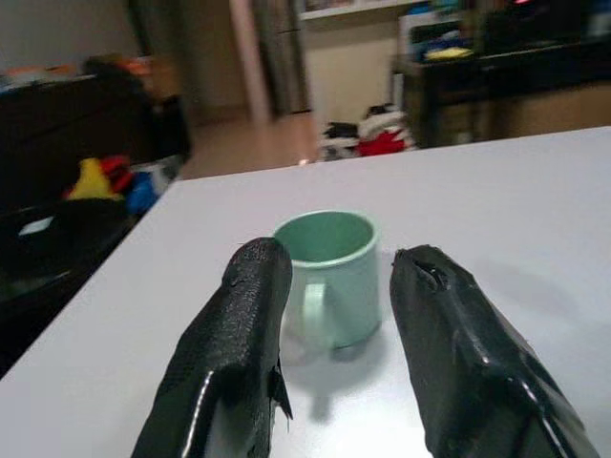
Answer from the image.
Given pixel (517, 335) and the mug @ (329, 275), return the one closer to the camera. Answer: pixel (517, 335)
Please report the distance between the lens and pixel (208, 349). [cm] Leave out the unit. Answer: 6
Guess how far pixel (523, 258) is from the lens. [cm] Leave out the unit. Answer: 37
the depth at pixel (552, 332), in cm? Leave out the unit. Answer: 29
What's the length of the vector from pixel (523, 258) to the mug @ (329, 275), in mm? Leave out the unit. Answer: 212
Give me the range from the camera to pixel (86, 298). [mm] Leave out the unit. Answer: 416
